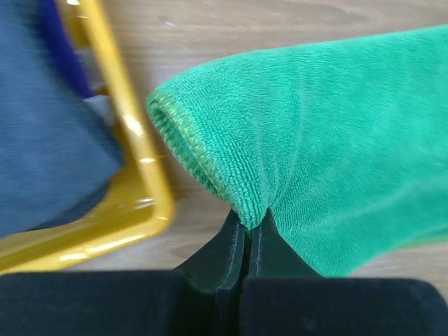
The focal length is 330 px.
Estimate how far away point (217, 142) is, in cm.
12.5
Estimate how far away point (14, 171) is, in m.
0.167
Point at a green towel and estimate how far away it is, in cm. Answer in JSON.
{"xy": [379, 143], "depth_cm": 18.1}
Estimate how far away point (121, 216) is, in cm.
25.8
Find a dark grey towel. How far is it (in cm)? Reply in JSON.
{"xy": [57, 154], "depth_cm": 17.0}
